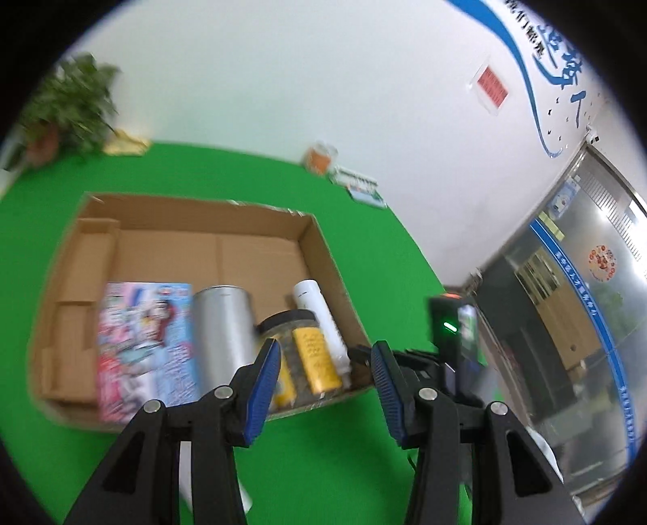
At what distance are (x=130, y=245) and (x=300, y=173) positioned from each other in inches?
22.54

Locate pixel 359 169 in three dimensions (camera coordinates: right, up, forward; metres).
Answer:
(0.132, 0.424, 0.884)

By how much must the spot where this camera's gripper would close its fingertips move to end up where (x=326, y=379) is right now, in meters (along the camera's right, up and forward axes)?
(0.002, -0.071, 0.120)

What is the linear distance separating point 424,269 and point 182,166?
730 millimetres

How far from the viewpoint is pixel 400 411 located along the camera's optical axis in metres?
0.07

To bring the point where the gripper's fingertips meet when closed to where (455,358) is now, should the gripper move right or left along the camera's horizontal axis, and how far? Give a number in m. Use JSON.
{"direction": "right", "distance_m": 0.119}

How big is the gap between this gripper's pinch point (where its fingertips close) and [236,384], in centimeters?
5.8

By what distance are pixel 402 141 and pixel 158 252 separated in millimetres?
896

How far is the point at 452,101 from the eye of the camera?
2.282 feet

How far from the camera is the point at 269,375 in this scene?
9.7 cm

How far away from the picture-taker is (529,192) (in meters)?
1.31

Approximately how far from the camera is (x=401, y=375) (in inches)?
3.32

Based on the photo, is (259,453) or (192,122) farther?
(192,122)

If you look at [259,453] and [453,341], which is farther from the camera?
[259,453]

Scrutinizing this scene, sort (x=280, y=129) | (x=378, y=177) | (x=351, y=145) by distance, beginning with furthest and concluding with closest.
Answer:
(x=378, y=177), (x=351, y=145), (x=280, y=129)

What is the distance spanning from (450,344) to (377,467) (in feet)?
0.73

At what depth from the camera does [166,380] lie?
0.686 ft

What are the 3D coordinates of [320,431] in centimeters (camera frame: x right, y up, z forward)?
(-0.7, -20.0, 28.3)

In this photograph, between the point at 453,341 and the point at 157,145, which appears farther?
the point at 157,145

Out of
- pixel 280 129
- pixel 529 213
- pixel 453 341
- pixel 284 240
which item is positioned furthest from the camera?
pixel 529 213

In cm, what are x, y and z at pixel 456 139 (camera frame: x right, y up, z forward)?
(57.6, 61.6, 85.3)

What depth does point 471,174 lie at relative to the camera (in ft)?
3.44

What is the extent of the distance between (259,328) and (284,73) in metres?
0.69

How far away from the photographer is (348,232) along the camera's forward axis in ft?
2.07

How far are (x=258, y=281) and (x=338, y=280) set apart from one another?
0.13 metres

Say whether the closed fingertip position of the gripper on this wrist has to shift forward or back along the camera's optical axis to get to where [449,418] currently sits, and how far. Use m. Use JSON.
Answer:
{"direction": "back", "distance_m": 0.073}

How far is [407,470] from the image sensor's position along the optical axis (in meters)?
0.28
